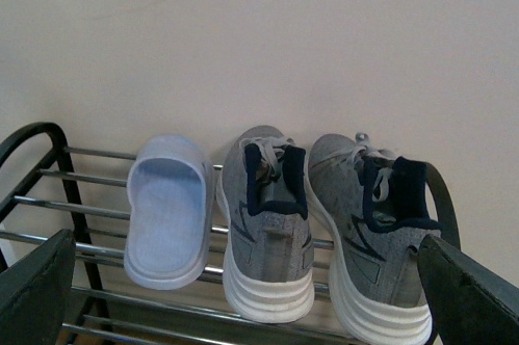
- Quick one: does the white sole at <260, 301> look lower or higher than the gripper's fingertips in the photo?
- Lower
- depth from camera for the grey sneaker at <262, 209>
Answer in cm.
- 34 cm
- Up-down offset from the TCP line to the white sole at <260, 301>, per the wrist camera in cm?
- 21 cm down
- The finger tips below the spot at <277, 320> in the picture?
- No
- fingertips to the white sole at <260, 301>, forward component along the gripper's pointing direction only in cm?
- 15 cm
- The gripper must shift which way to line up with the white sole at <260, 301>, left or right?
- Right
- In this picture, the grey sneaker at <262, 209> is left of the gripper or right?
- Right
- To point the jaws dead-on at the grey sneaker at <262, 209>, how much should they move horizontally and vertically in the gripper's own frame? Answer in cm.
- 3 cm right, 14 cm down
